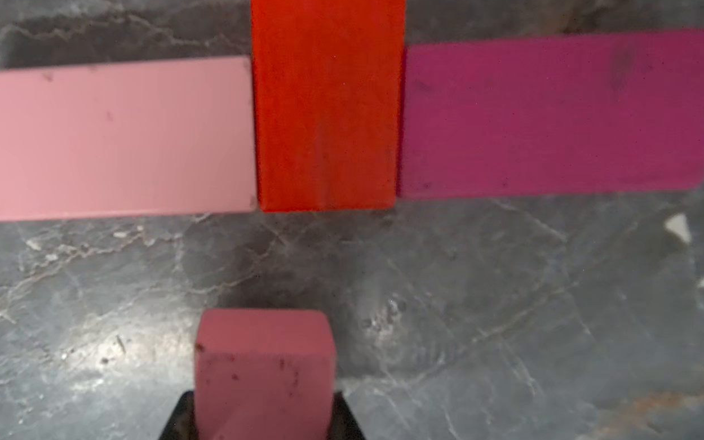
From where the picture was taken, pixel (507,228) is about 105 millimetres away.
The distance between the camera and pixel (610,18) comes out to 95 millimetres.
The distance of pixel (575,333) from pixel (610,18) is about 72 millimetres.
In this image, the depth of pixel (663,231) is roughly 114 millimetres.
Pixel (570,418) has a depth from the camera of 127 millimetres.
When pixel (538,332) and pixel (693,94) are compared by camera distance, the farther is pixel (538,332).
